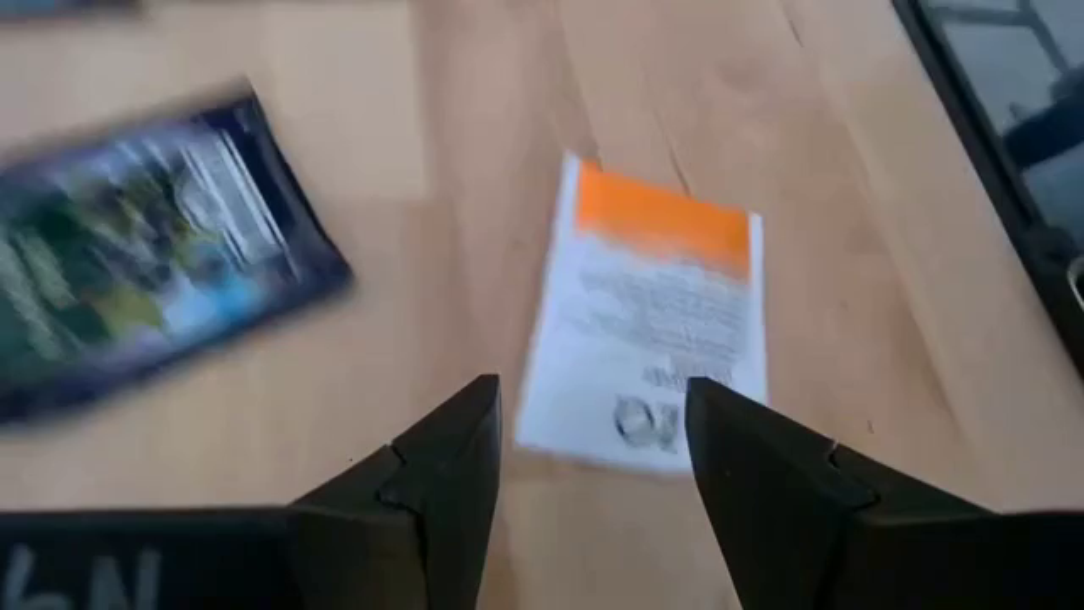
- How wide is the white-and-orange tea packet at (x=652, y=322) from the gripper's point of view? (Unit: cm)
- 6.8 cm
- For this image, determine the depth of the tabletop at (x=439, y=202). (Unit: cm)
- 15.3 cm
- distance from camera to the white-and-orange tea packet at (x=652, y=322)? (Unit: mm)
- 151 mm
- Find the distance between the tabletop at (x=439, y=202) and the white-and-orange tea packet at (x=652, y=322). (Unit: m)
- 0.068 m
